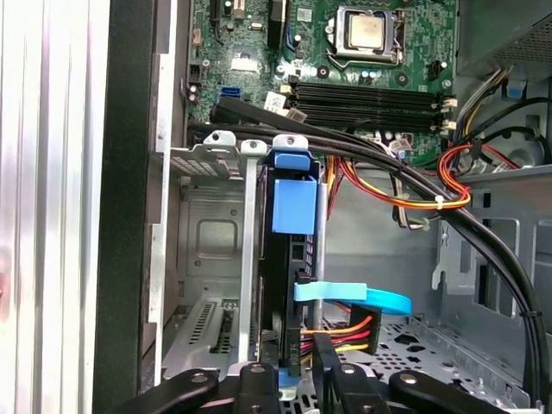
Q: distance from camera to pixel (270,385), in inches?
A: Approximately 3.9in
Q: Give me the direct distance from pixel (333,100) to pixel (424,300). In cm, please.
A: Approximately 21.2cm
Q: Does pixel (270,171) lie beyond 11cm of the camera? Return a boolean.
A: True
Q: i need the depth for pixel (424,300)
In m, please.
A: Approximately 0.335m
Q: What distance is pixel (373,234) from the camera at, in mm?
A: Approximately 332mm
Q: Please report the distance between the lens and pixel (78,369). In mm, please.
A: Approximately 310mm
